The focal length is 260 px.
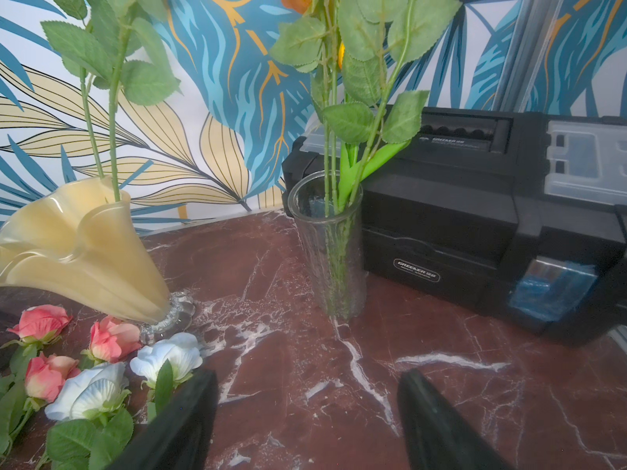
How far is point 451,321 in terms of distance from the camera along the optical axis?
1.220 feet

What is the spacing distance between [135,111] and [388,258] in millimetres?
492

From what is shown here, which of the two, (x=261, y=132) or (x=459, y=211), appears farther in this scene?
(x=261, y=132)

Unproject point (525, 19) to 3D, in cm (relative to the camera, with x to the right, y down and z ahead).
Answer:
(32.7, -31.0, 41.3)

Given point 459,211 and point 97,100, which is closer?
point 459,211

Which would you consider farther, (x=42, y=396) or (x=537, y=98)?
(x=537, y=98)

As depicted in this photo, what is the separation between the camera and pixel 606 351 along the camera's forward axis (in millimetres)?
323

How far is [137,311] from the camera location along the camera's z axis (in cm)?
36.0

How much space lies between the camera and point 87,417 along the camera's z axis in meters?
0.328

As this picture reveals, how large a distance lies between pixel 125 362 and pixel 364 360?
0.361m

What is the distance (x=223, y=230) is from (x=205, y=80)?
10.58 inches

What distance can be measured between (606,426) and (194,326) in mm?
518

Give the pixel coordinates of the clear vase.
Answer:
[328, 252]

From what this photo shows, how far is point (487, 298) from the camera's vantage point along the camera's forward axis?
0.331 metres

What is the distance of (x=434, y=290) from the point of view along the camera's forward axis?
1.250ft

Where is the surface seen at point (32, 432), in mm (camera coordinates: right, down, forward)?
(-399, 262, 364)

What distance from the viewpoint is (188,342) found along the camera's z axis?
0.368 meters

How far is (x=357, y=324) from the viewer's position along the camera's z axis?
0.390 m
